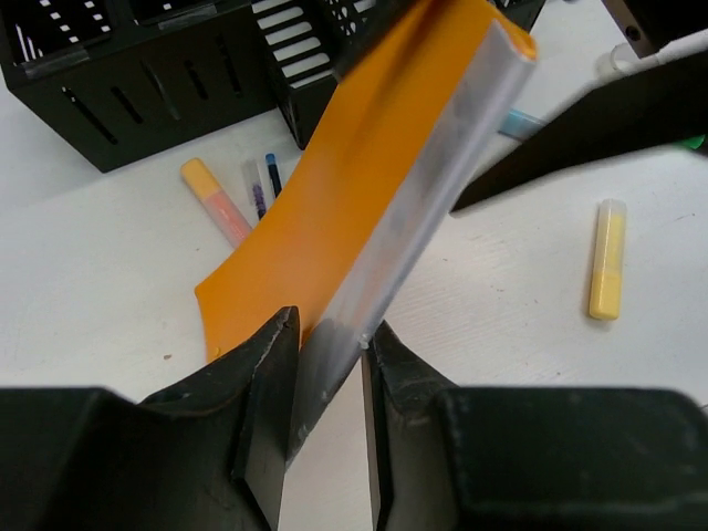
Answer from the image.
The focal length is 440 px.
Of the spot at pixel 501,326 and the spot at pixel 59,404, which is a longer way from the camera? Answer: My answer is the spot at pixel 501,326.
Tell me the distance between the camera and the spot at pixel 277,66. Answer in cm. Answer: It's roughly 36.9 cm from the lens.
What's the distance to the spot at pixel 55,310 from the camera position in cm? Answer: 39.5 cm or so.
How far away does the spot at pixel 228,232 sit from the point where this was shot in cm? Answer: It's about 40.4 cm away.
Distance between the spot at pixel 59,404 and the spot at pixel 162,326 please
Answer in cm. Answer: Best guess: 38.7 cm.
